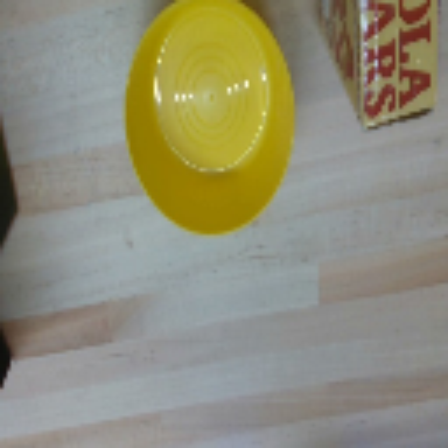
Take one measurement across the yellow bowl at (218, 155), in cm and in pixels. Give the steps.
Physical size ≈ 11.3 cm
Edges: (127, 117), (292, 117)
Size in the image = 292 - 127 = 165 px
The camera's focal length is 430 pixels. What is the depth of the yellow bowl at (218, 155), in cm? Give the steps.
Distance from the camera = focal length × physical size / size in the image = 430 × 11.3 / 165 = 29.4 cm
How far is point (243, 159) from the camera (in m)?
0.323
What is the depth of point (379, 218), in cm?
34.7
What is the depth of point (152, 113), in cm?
31.1
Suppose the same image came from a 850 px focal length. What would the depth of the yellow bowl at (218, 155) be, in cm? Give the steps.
Distance from the camera = focal length × physical size / size in the image = 850 × 11.3 / 165 = 58.2 cm
